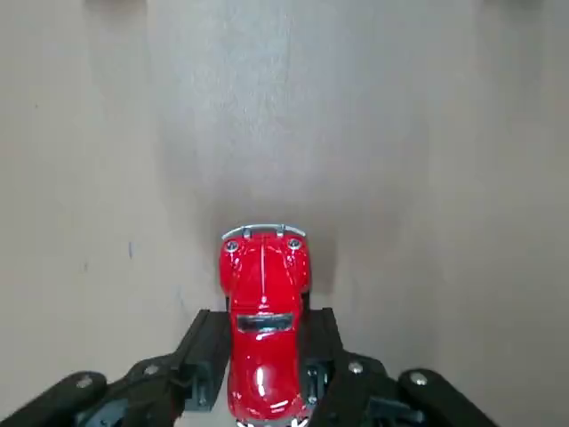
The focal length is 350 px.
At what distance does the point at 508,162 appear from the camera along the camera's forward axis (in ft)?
0.597

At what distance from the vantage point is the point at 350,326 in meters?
0.193

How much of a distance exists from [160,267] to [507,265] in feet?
0.629

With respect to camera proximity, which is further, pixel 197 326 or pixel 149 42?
pixel 149 42

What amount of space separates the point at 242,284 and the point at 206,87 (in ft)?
0.344

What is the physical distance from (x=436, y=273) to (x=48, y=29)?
9.54 inches

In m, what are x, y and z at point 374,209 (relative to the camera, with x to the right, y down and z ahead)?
(0.047, -0.004, 0.185)

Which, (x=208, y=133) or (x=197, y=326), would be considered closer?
(x=197, y=326)

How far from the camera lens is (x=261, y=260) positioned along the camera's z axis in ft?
0.470

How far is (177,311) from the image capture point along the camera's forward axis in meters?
0.193

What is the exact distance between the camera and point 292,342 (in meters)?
0.134

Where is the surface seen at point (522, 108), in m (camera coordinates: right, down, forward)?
(0.123, -0.057, 0.179)

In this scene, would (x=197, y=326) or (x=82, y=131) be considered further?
(x=82, y=131)

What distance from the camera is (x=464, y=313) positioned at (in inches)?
7.55

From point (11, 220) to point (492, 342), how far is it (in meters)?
0.278

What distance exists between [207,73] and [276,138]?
0.049 metres

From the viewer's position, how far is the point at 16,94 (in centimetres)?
18.0

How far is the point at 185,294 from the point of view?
0.192 meters

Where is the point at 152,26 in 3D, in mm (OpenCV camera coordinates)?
(-69, -98, 175)

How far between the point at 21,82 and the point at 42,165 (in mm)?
44

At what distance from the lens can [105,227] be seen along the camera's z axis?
0.188 m
